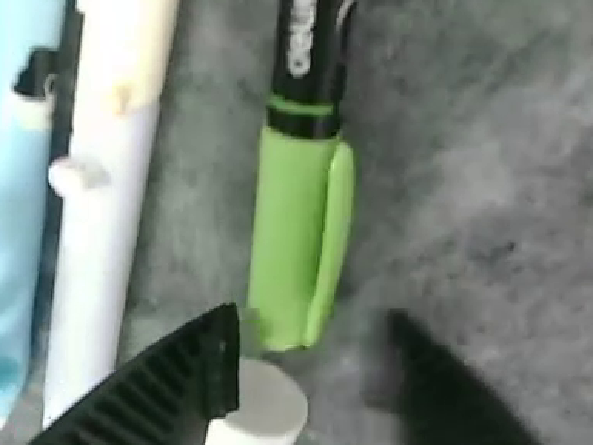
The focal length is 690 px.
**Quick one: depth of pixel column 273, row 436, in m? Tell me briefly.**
The z-distance from the camera to pixel column 273, row 436 is 0.118 metres.

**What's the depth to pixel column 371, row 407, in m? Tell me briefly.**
Pixel column 371, row 407 sits 0.138 metres from the camera.

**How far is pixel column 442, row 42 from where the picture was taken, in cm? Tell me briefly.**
The camera is separated from pixel column 442, row 42 by 10.3 centimetres.

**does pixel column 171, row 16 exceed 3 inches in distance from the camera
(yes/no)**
yes

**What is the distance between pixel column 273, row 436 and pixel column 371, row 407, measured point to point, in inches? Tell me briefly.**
From pixel column 273, row 436 to pixel column 371, row 407 it is 1.1 inches.

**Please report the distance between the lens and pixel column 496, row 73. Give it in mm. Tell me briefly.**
Along the camera's viewing axis, pixel column 496, row 73 is 105 millimetres out.

